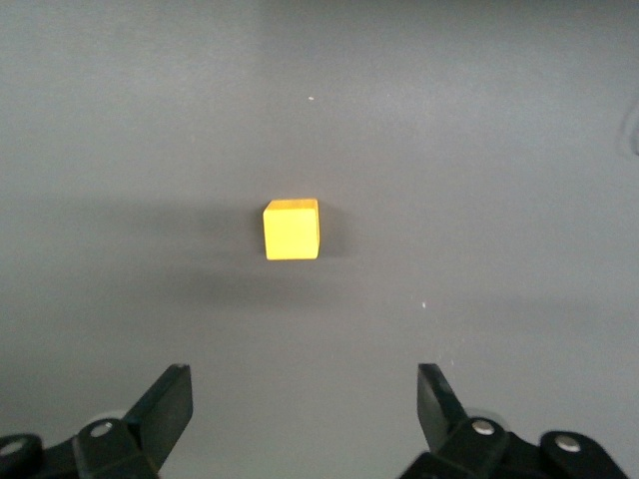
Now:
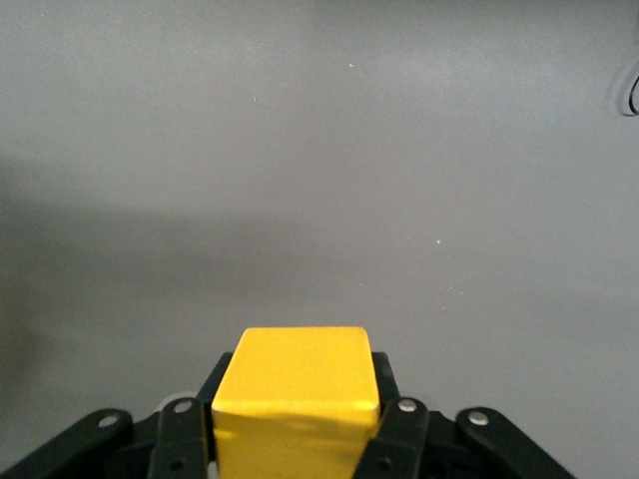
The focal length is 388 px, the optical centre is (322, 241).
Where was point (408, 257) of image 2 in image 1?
[388, 324]
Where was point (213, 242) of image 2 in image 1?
[150, 311]
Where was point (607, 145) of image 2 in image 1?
[620, 190]
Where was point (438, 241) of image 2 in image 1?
[424, 305]
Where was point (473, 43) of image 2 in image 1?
[461, 71]
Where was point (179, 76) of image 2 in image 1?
[96, 112]
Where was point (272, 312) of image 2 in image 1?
[227, 390]
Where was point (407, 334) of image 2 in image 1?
[390, 411]
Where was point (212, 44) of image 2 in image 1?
[136, 72]
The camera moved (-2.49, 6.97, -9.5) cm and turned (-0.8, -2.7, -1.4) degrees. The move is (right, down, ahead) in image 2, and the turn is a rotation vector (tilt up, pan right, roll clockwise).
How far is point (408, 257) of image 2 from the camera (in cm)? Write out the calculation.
Same point in image 1: (388, 324)
Lens distortion: small
Without the rotation = (388, 324) rotated by (0.8, 2.7, 1.4) degrees = (405, 321)
Shift in y = 321 − 257 = 64 px
Pixels from centre = 321 − 241 = 80 px
Depth = (focal length × move down − pixels from centre × move ahead) / shift = (388 × 6.97 − 80 × (-9.5)) / 64 = (2704.36 − (-760)) / 64 = 3464.36 / 64 = 54.1 cm
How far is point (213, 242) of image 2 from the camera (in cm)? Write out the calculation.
Same point in image 1: (150, 311)
Lens distortion: small
Without the rotation = (150, 311) rotated by (0.8, 2.7, 1.4) degrees = (170, 300)
Shift in y = 300 − 242 = 58 px
Pixels from centre = 300 − 241 = 59 px
Depth = (focal length × move down − pixels from centre × move ahead) / shift = (388 × 6.97 − 59 × (-9.5)) / 58 = (2704.36 − (-560.5)) / 58 = 3264.86 / 58 = 56.3 cm
